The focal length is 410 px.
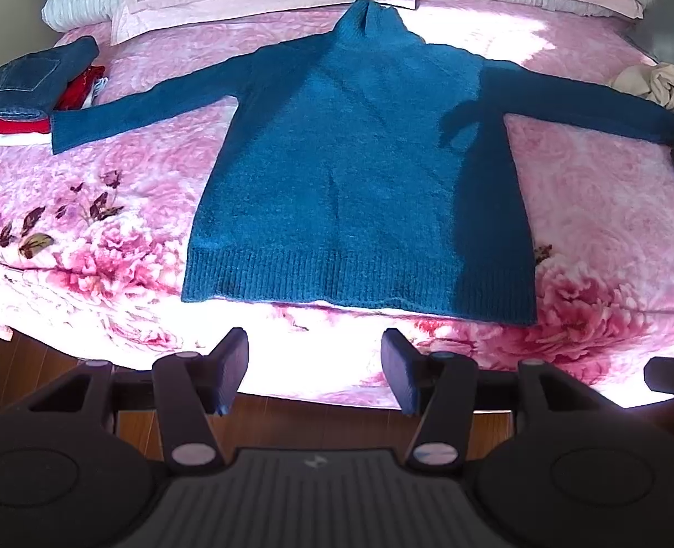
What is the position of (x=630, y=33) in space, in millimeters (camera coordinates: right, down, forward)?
(790, -598, 736)

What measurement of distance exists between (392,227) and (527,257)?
0.586 feet

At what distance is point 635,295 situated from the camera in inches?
17.76

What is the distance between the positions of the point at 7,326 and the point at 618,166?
1.29 m

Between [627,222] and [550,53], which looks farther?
[550,53]

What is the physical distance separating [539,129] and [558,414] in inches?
26.41

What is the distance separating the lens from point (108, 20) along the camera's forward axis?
87.6cm

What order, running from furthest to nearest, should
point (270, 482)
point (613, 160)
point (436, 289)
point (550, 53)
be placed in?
1. point (550, 53)
2. point (613, 160)
3. point (436, 289)
4. point (270, 482)

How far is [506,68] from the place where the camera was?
0.69m

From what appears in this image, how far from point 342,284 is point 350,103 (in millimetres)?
333

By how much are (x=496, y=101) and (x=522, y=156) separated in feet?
0.45

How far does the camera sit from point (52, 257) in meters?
0.52

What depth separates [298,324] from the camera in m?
0.49

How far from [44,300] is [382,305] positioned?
1.779 ft

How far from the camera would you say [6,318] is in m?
0.66

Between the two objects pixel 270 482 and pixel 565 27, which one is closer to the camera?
pixel 270 482

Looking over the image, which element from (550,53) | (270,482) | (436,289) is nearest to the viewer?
(270,482)

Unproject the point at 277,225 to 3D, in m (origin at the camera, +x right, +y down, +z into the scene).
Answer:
(-0.077, -0.063, 0.526)

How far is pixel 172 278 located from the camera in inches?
19.87

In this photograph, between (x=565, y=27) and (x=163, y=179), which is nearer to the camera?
(x=163, y=179)

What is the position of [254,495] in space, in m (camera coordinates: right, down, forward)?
(-0.012, 0.033, 0.054)

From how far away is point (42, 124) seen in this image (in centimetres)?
62.0

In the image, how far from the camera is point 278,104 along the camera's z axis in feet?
2.12
